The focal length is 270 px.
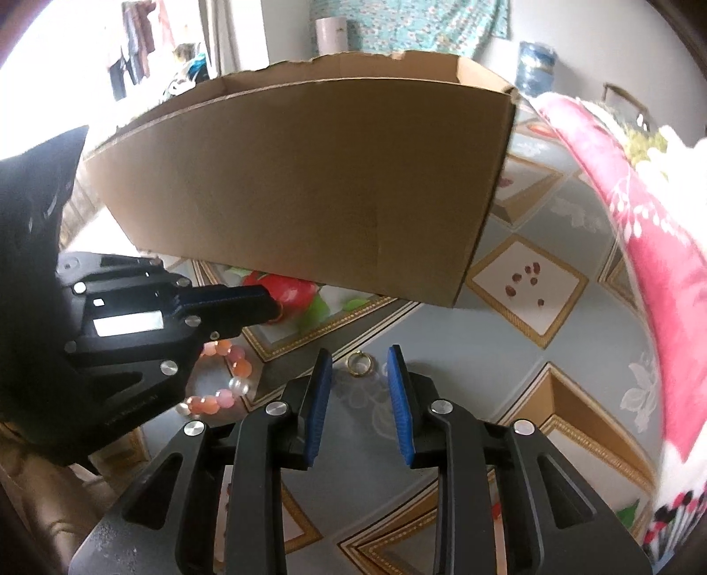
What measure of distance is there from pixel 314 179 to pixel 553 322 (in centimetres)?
14.6

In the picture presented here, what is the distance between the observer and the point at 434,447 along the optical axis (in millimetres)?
66

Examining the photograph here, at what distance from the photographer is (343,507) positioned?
0.089m

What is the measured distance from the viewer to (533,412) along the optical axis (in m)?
0.102

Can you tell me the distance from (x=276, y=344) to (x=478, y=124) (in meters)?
0.135

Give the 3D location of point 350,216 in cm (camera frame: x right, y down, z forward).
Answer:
(-0.4, -3.1, 11.1)

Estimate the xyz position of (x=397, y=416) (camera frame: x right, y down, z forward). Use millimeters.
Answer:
(13, 45, 90)

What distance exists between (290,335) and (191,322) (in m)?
0.056

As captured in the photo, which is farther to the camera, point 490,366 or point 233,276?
point 233,276

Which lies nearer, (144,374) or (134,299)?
(144,374)

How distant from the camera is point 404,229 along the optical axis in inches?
4.28

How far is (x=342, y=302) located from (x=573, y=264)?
0.528 ft

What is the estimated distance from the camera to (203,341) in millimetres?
104

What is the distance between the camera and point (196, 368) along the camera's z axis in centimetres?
13.1

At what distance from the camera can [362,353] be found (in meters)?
0.133

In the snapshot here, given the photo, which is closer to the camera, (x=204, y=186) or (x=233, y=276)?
(x=204, y=186)

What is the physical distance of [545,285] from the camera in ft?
0.471
